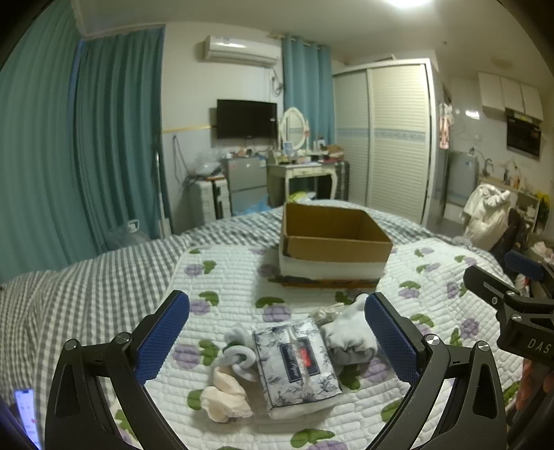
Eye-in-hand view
point (x=108, y=123) camera distance: 1.3 metres.
point (x=397, y=106) camera distance: 1.8 metres.
point (x=186, y=389) camera distance: 0.2 metres.
point (x=242, y=81) camera distance: 1.9 metres.
